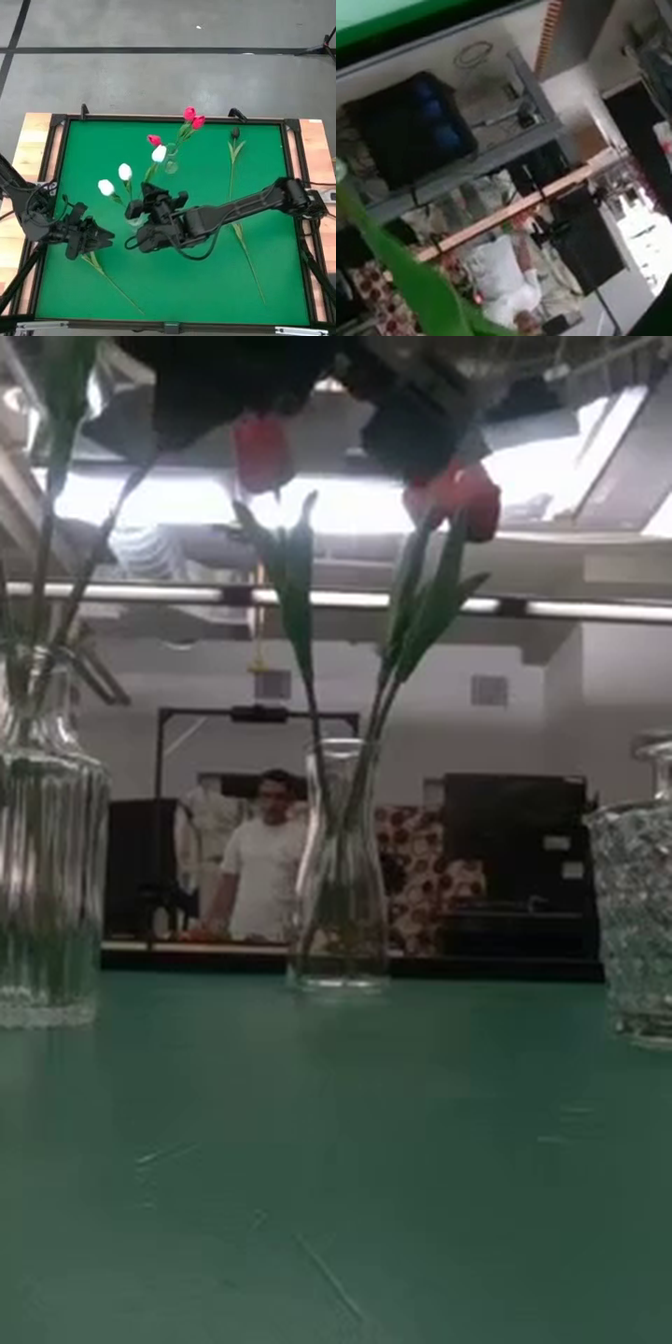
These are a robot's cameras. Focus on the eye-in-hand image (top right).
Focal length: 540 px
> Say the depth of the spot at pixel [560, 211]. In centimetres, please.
It's 327.4 cm away.
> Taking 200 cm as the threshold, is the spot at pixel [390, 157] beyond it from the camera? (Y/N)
Y
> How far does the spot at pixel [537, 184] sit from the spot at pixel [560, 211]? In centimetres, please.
I get 21.9 cm.
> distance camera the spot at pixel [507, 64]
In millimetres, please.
It's roughly 3388 mm from the lens.
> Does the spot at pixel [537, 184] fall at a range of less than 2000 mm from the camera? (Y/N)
N
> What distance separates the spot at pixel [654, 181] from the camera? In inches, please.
205.0 in.
